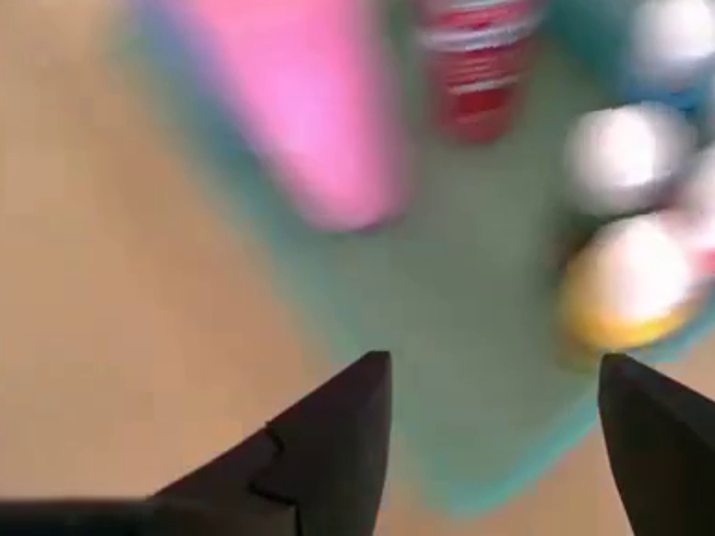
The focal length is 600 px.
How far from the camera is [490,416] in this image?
9.55 inches

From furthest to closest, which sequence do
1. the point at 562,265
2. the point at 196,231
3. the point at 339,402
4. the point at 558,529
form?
the point at 196,231, the point at 562,265, the point at 558,529, the point at 339,402

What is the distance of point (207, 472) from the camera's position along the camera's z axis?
6.6 cm

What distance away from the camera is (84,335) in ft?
0.95

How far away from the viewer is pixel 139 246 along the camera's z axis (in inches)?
11.91

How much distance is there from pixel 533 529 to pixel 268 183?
196 millimetres

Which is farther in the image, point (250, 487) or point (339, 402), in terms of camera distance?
point (339, 402)

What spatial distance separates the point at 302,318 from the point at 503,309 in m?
0.09

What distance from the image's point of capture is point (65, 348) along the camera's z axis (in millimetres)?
289

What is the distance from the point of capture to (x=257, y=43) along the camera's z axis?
17.1 centimetres

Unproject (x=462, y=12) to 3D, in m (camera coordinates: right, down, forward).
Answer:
(0.038, -0.092, 0.213)

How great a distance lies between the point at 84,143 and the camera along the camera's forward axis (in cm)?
33.1

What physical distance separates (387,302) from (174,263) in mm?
103

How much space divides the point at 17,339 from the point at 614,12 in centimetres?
30.4

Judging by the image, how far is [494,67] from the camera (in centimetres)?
24.1

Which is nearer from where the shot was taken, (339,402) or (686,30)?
(339,402)

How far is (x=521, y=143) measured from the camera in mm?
287

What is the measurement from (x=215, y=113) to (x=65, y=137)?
7.8cm

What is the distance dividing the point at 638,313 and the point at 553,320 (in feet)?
0.30

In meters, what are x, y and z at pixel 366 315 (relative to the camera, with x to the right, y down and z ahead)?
(0.005, 0.021, 0.269)

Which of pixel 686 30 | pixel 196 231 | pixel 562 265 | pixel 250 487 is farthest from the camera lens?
pixel 196 231

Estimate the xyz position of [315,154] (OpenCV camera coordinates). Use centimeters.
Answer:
(-1.4, -4.1, 22.1)

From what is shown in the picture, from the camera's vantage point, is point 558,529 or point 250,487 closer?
point 250,487
